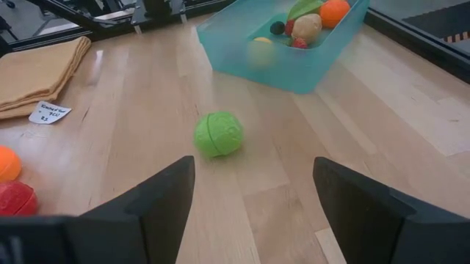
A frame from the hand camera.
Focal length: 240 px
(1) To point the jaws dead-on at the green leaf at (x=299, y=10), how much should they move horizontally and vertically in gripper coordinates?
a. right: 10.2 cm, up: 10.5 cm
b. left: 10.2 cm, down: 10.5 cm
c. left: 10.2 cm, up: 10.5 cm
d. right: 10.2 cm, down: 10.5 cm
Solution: a. right: 10.2 cm, up: 10.5 cm
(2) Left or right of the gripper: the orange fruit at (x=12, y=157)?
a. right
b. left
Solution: b. left
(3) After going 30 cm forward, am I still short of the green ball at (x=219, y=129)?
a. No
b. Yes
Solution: a. No
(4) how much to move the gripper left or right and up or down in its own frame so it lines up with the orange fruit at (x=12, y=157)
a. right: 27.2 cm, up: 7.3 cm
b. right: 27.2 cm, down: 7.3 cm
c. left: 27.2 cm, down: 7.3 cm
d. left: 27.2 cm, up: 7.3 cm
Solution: c. left: 27.2 cm, down: 7.3 cm
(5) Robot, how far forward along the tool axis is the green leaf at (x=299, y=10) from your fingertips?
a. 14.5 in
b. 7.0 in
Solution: a. 14.5 in
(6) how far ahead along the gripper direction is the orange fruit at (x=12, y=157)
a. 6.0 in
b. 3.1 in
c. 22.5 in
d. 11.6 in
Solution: a. 6.0 in
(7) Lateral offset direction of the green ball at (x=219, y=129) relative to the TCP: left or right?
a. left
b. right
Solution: a. left
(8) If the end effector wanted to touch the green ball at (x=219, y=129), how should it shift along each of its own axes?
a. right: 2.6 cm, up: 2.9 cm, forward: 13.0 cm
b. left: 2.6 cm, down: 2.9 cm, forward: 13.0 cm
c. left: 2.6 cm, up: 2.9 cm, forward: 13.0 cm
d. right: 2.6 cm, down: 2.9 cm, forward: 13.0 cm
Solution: b. left: 2.6 cm, down: 2.9 cm, forward: 13.0 cm
